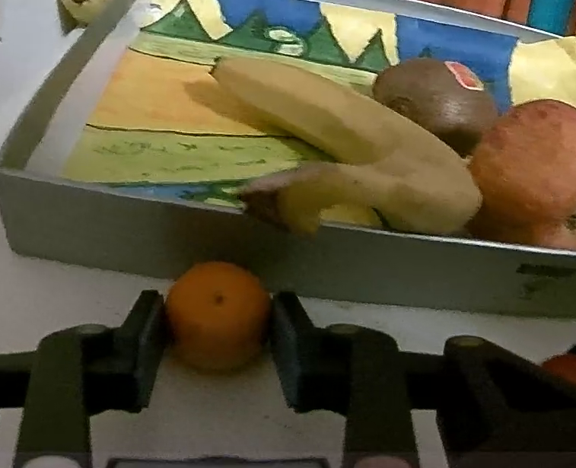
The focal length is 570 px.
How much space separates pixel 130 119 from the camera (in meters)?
0.245

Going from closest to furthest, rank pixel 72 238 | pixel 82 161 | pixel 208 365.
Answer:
pixel 208 365, pixel 72 238, pixel 82 161

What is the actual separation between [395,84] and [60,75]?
0.473 feet

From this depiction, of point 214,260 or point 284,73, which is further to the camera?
point 284,73

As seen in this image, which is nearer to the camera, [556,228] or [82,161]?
[556,228]

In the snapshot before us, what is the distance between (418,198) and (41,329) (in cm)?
11.6

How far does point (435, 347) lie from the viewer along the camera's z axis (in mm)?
180

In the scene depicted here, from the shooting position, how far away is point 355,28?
360 mm

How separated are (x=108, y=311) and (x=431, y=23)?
0.304 meters

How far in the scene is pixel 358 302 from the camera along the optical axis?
0.188 m

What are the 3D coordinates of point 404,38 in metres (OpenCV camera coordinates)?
(0.082, -0.131, 0.363)

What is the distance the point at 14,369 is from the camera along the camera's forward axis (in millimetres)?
93

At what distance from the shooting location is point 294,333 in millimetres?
125

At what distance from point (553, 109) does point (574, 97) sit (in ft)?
0.710

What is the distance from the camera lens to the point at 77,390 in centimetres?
8.1

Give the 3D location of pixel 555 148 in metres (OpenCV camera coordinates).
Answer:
(0.089, -0.026, 0.170)

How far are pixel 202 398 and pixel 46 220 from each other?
2.87 inches

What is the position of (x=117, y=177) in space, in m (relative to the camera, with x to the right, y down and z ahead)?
(-0.066, -0.022, 0.213)

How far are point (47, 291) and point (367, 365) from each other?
11.5 centimetres

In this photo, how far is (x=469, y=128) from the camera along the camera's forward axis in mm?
231

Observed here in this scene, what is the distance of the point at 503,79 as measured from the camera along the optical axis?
1.179ft

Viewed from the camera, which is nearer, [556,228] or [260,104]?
[556,228]

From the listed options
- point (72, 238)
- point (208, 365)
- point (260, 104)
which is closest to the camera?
point (208, 365)
